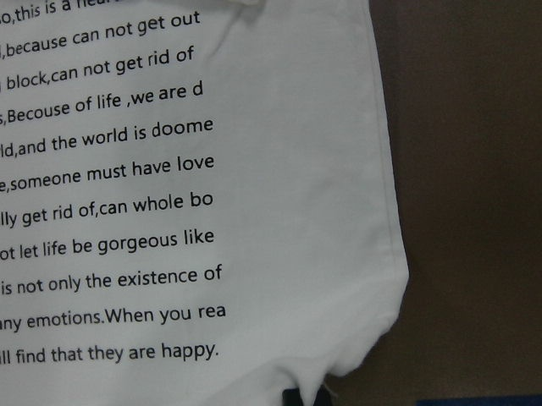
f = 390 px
- Looking at this photo, what's the depth of point <82, 32>?
a) 14.0 centimetres
b) 24.8 centimetres
- b
- How far away does point <400, 342> sit from the point where this was shot?
a) 14.4 centimetres
b) 21.6 centimetres
- b
- Does point <251, 227> fall at a range of less than 14 centimetres from the camera?
a) Yes
b) No
- b
- Taking depth into account, what's the distance between point <200, 37> and point <84, 188>?
a) 11.7 centimetres
b) 22.1 centimetres
c) 41.8 centimetres
- a
- In three-dimensional space, how far apart are point <21, 165> and point <251, 227>?
a) 7.3 centimetres
b) 15.5 centimetres
- b
- Distance of point <8, 309> from the lens?
a) 49.4 centimetres
b) 24.8 centimetres
- b
- How far is point <84, 188> from me, looking through this camera?
a) 51.6 centimetres
b) 109.1 centimetres
c) 230.7 centimetres
d) 24.4 centimetres
- d
